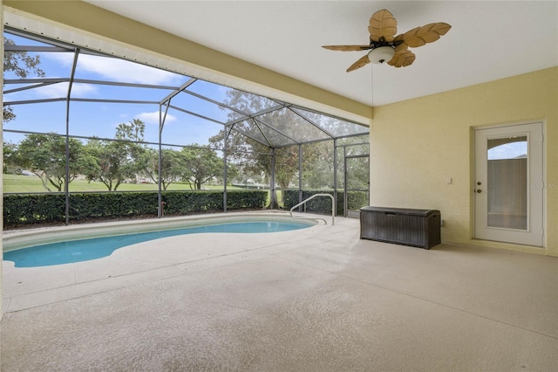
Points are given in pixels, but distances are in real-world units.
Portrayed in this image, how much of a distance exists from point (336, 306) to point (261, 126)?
24.9ft

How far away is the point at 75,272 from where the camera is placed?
314 cm

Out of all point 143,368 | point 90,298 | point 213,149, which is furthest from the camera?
point 213,149

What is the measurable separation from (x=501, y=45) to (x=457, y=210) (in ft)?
9.30

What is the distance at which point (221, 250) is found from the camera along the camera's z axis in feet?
13.9

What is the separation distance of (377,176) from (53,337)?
597cm

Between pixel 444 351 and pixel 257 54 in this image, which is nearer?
pixel 444 351

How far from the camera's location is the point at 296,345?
178 centimetres

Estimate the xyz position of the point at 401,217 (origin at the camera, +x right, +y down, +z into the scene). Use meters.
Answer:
(2.22, 0.58, 4.71)

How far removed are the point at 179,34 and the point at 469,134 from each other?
509 cm

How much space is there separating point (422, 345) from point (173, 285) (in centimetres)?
235

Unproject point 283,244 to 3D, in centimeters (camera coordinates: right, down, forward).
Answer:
(9, 105, 473)

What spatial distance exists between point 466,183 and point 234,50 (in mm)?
4647

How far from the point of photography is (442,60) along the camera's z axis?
12.4 feet

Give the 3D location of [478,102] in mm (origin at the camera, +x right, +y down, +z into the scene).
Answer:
(3583, -1498, 4680)

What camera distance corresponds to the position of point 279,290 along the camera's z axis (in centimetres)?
269

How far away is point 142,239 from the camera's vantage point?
625 cm

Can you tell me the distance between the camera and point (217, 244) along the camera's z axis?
4.61m

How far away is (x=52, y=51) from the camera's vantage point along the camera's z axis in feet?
14.0

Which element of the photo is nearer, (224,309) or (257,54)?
(224,309)

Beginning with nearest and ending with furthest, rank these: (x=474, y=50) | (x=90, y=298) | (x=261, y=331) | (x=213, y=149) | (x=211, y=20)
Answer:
(x=261, y=331) < (x=90, y=298) < (x=211, y=20) < (x=474, y=50) < (x=213, y=149)

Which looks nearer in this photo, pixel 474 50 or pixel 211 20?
pixel 211 20

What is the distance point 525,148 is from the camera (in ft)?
14.4
